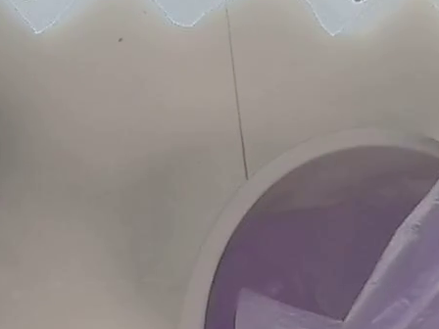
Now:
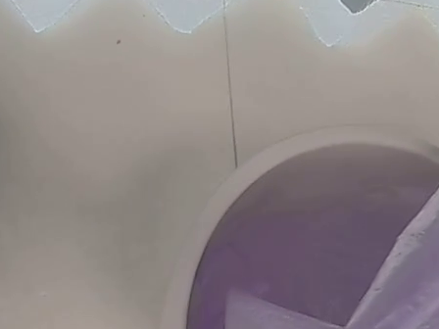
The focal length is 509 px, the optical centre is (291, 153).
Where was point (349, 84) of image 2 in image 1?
[356, 72]
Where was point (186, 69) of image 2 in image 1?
[191, 64]
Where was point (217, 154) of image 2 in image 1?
[225, 149]
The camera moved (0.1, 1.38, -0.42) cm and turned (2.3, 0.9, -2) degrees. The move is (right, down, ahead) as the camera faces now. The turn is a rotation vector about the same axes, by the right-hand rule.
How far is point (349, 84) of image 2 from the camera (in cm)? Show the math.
Match in image 1: (356, 72)
Lens distortion: small
Corrected for the turn = (356, 72) rotated by (-2.3, -0.9, 2) degrees = (350, 95)
Disparity in y = 95 - 84 = 11 px
Pixels from centre = 95 - 153 = -58 px
Depth = (focal length × move down - pixels from centre × move ahead) / disparity = (509 × 1.38 - (-58) × (-0.42)) / 11 = (702.42 - 24.36) / 11 = 678.06 / 11 = 61.6 cm
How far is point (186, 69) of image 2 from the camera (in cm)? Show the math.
Match in image 1: (191, 64)
Lens distortion: small
Corrected for the turn = (191, 64) rotated by (-2.3, -0.9, 2) degrees = (186, 81)
Disparity in y = 81 - 69 = 12 px
Pixels from centre = 81 - 153 = -72 px
Depth = (focal length × move down - pixels from centre × move ahead) / disparity = (509 × 1.38 - (-72) × (-0.42)) / 12 = (702.42 - 30.24) / 12 = 672.18 / 12 = 56.0 cm
